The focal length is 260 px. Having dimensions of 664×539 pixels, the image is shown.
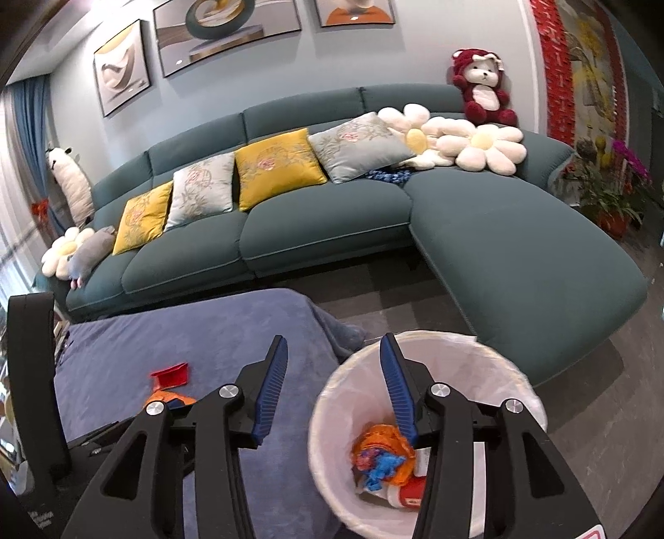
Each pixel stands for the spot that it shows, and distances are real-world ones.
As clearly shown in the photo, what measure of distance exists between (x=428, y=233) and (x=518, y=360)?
19.89 inches

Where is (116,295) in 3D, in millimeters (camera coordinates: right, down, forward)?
(-1113, 85, 968)

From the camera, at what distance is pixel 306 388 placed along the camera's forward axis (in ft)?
1.184

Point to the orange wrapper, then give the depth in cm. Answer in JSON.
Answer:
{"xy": [169, 398], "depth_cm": 33.5}

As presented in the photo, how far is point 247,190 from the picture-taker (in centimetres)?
114.5

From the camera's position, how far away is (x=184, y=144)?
1244 mm

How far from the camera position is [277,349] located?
110 mm

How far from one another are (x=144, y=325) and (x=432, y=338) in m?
0.669

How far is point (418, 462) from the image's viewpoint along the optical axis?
0.885ft

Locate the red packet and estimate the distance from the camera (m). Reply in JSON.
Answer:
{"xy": [170, 375], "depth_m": 0.389}

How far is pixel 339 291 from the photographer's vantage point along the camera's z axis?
1168 millimetres

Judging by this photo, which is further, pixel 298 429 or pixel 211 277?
pixel 211 277

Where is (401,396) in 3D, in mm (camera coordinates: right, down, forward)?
(25, 43, 85)

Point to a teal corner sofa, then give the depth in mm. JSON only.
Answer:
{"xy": [518, 248], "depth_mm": 576}

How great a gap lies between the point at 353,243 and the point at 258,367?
0.912 meters

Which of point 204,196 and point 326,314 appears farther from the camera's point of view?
point 204,196

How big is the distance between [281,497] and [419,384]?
29.0cm

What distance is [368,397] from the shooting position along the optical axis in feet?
1.056

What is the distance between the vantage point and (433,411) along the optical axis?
0.072m

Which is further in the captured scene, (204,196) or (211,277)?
(204,196)
